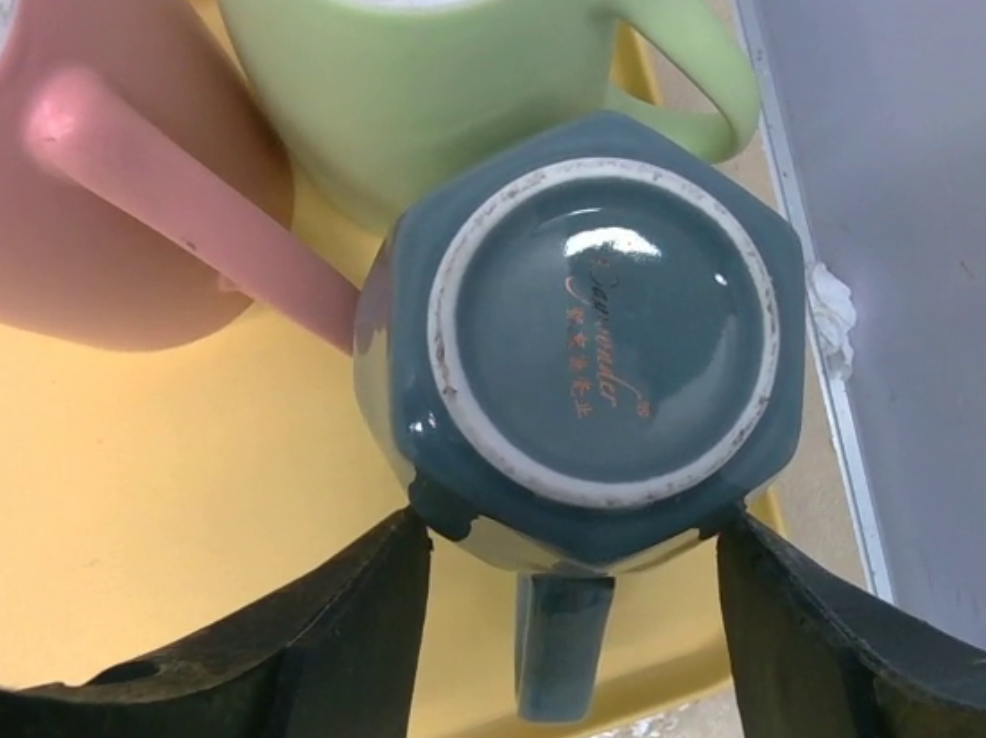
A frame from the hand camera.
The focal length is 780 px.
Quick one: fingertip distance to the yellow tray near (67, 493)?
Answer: 14.0cm
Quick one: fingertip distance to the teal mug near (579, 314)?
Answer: 5.6cm
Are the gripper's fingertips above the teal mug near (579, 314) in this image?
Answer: no
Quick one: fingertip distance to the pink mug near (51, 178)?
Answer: 10.5cm
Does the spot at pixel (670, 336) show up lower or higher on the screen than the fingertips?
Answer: higher
